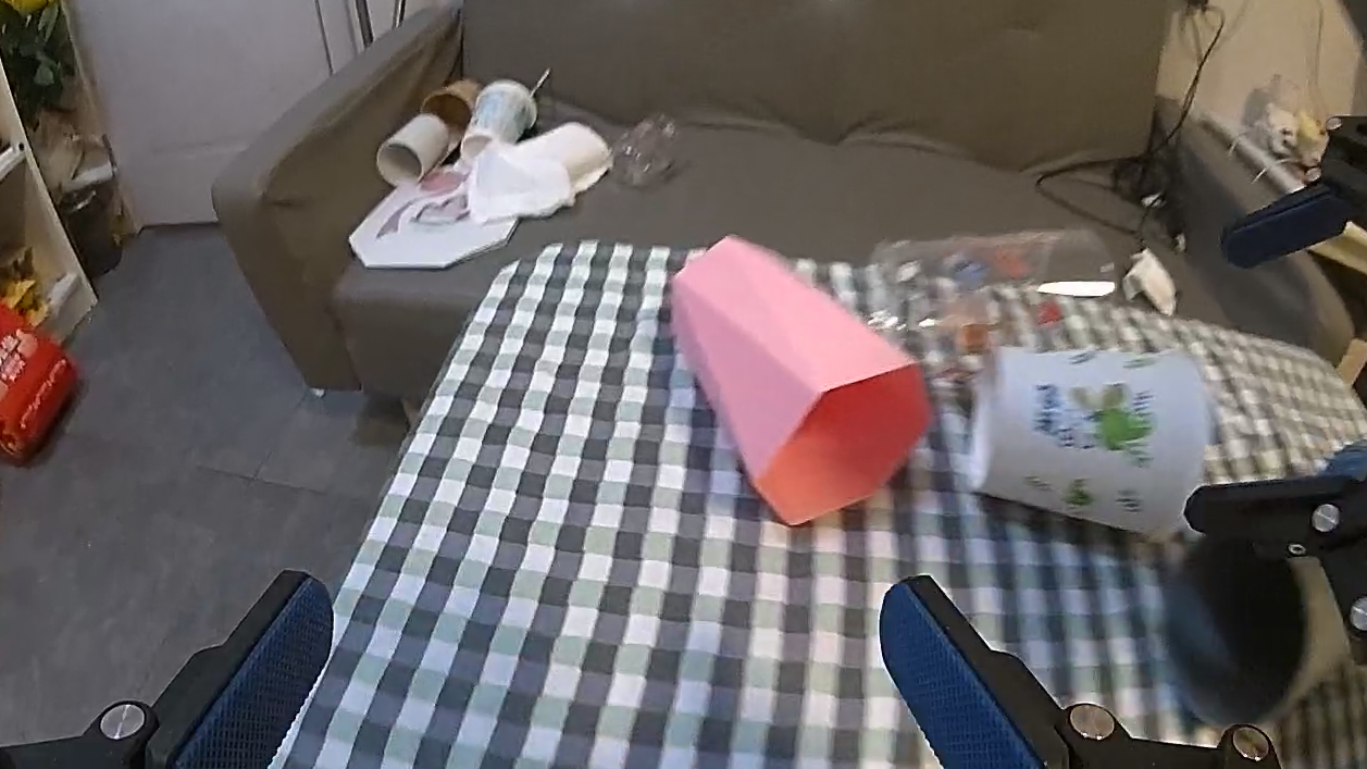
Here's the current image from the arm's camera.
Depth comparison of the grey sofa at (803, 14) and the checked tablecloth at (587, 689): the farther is the grey sofa.
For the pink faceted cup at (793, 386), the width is 6 centimetres.
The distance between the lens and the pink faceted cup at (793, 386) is 19 centimetres.
